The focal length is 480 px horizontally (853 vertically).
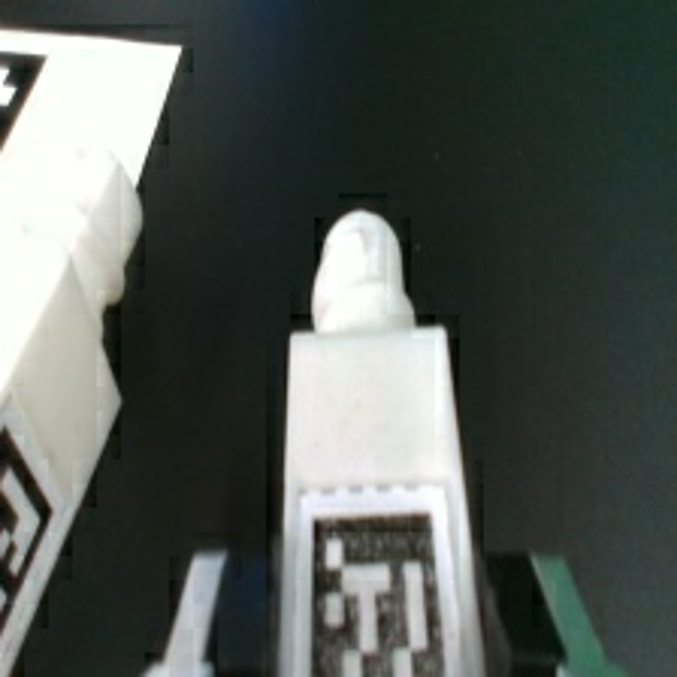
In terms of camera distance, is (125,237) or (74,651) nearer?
(74,651)

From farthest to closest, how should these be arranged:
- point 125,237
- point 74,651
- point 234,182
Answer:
point 234,182 > point 125,237 > point 74,651

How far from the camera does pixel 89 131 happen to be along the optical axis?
0.159m

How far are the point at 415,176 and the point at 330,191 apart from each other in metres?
0.027

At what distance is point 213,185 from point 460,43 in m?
0.097

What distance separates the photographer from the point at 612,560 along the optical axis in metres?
0.106

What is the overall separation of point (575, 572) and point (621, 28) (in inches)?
5.35

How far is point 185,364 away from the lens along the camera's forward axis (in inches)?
4.93

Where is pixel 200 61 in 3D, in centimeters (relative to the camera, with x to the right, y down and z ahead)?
(-5.2, -5.6, 17.5)

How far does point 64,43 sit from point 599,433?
0.193 metres

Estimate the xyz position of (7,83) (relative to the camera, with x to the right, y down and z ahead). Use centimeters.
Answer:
(-11.9, -5.0, 16.9)

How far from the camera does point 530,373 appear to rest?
12.4 centimetres

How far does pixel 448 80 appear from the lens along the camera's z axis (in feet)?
0.561

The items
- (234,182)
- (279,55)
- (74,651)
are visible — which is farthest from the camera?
(279,55)

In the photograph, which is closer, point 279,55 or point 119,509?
point 119,509

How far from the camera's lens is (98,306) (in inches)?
4.47

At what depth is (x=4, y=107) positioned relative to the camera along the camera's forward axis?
16.4cm

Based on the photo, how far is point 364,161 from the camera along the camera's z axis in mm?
155

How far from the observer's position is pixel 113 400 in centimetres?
11.7

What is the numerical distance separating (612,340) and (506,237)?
32 millimetres

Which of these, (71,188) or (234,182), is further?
(234,182)

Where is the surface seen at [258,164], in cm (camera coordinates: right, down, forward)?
(-2.7, -3.1, 15.4)

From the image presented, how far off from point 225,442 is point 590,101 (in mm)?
139
